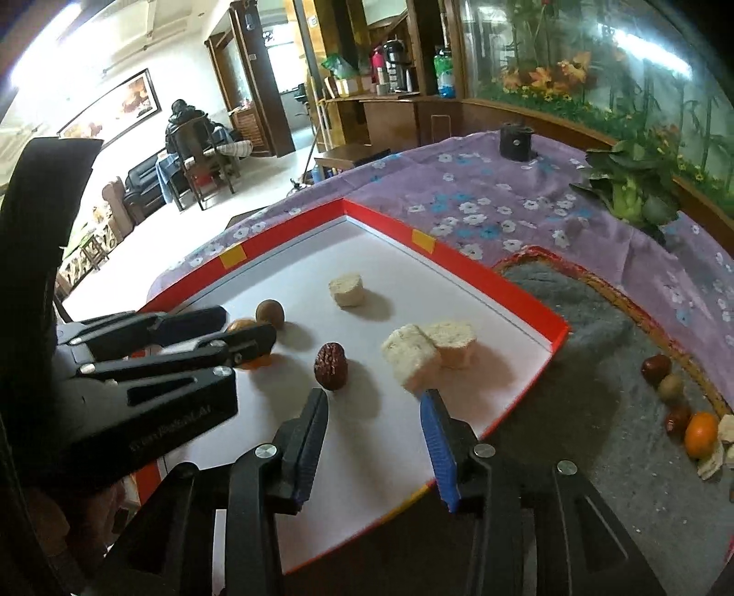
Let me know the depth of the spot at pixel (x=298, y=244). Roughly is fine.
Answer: Approximately 28 cm.
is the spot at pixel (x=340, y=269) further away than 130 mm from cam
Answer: Yes.
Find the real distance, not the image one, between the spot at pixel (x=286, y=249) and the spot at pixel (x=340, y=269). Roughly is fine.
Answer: Around 8 cm, point to point.
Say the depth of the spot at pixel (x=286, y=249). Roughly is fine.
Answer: About 27 cm from the camera.
